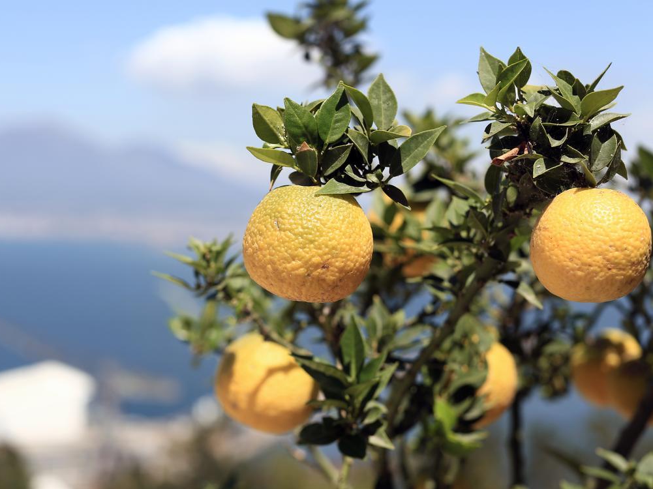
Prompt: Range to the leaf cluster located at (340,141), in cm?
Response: 54.5 cm.

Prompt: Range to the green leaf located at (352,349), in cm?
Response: 60.0 cm.

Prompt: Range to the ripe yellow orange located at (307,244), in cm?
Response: 51.6 cm.

